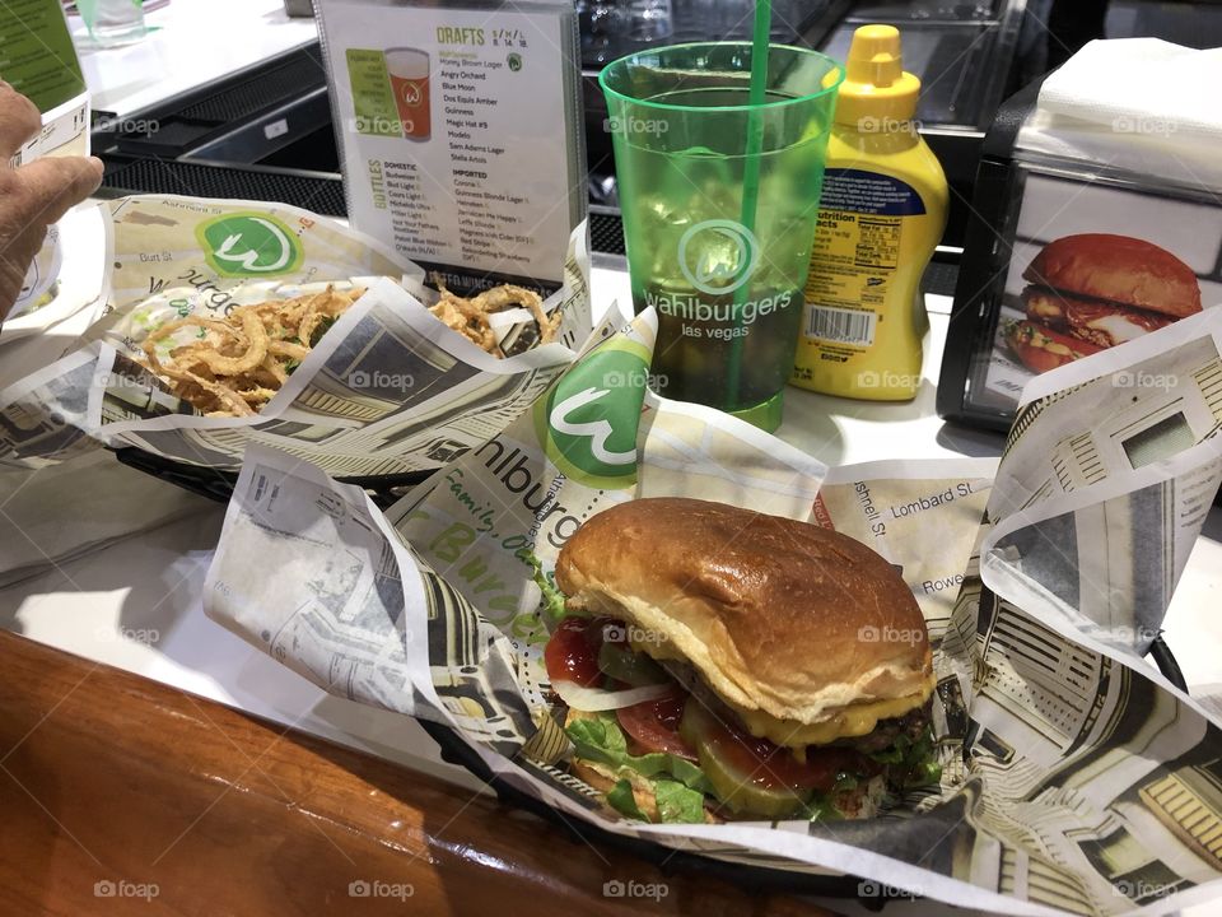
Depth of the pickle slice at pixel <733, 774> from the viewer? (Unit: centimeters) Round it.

I'd say 38 cm.

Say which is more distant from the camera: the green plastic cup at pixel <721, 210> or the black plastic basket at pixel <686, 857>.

It would be the green plastic cup.

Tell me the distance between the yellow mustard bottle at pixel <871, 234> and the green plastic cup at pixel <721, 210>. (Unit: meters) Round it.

The distance is about 0.07 m.

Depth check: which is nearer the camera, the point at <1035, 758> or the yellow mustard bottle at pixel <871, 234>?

I'd say the point at <1035, 758>.

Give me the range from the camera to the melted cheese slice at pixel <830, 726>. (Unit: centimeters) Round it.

38 cm, roughly.

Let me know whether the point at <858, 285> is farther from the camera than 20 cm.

yes

